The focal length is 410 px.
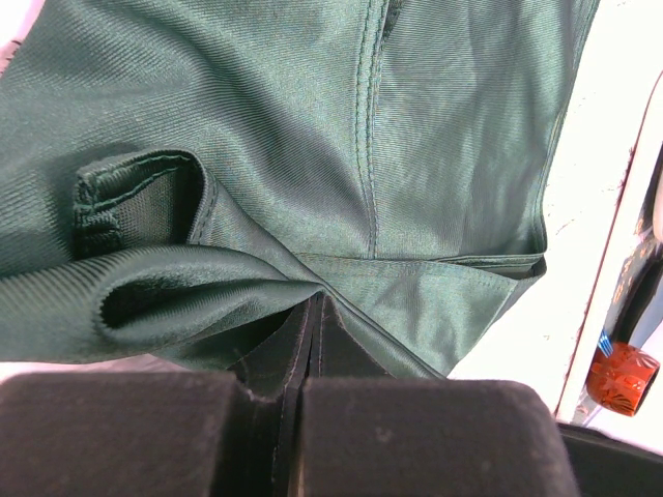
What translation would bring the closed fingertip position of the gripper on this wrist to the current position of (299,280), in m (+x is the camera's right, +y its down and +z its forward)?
(-0.006, -0.009, -0.006)

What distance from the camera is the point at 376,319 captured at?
188 millimetres

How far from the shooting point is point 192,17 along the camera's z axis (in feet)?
0.314

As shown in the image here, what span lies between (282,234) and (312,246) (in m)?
0.015

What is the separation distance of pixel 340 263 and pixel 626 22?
10.30 inches

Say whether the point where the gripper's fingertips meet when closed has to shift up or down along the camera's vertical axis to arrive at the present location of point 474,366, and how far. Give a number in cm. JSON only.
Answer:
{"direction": "down", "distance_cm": 6.0}

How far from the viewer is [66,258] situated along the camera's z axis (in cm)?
9.3

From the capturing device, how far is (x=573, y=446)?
0.381 ft

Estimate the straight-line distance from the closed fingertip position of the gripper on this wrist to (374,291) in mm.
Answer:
39

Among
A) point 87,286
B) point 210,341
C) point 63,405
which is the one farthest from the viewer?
point 210,341

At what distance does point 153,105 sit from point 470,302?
0.185 metres

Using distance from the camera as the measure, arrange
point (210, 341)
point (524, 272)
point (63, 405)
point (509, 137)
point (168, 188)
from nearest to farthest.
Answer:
point (63, 405) < point (168, 188) < point (210, 341) < point (509, 137) < point (524, 272)

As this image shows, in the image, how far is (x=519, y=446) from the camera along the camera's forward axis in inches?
1.21

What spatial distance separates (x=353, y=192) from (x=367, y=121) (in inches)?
1.01

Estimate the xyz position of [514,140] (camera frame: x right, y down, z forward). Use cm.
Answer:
(9.7, -6.1, 21.7)

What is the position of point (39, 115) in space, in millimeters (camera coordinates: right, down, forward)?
(-61, -28, 83)

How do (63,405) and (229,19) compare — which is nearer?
(63,405)

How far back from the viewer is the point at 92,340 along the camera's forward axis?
0.284 feet

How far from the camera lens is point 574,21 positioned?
0.213 meters

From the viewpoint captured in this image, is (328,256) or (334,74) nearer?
(334,74)

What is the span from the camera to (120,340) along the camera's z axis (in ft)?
0.302

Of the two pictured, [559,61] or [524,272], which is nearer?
[559,61]

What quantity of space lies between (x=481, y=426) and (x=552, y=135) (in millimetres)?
255

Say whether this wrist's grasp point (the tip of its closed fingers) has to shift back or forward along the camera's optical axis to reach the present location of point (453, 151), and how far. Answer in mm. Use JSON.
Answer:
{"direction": "forward", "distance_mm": 37}

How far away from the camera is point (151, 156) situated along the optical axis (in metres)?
0.097

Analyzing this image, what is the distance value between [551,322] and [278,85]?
344mm

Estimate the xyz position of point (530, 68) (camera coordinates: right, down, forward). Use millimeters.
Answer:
(99, -93, 203)
